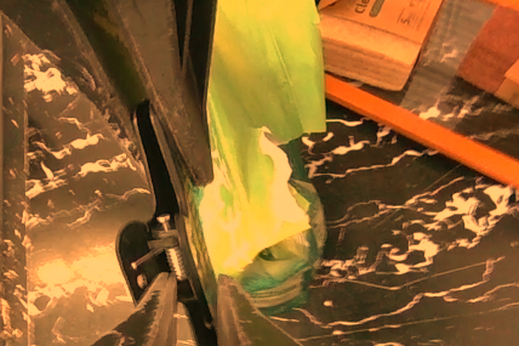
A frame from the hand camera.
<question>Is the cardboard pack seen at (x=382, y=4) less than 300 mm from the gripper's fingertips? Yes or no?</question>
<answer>No</answer>
